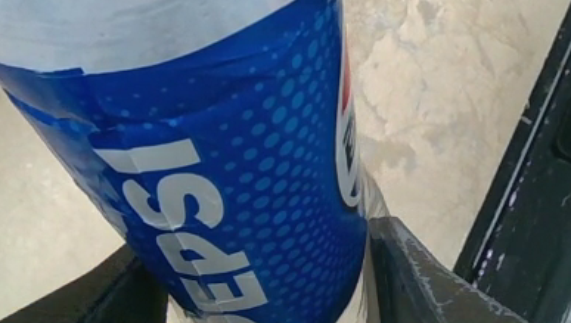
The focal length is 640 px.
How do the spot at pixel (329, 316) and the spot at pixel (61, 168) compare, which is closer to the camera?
the spot at pixel (329, 316)
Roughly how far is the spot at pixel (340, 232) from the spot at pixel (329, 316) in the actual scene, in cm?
about 2.1 centimetres
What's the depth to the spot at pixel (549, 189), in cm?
about 42.6 centimetres
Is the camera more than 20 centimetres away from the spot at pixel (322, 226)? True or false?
false
